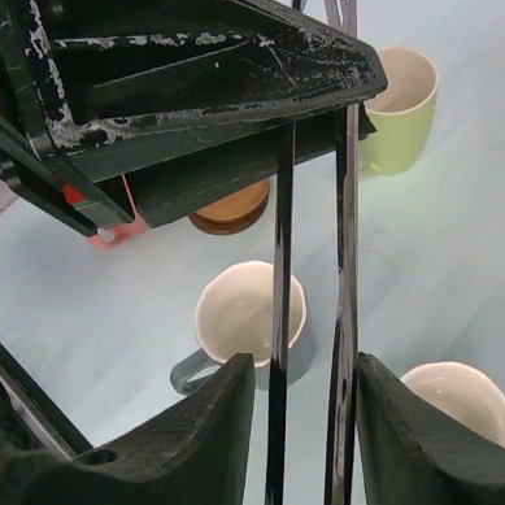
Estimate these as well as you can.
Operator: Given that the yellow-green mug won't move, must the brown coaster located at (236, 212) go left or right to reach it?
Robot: right
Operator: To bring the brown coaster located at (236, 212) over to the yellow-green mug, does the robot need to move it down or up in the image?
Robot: up
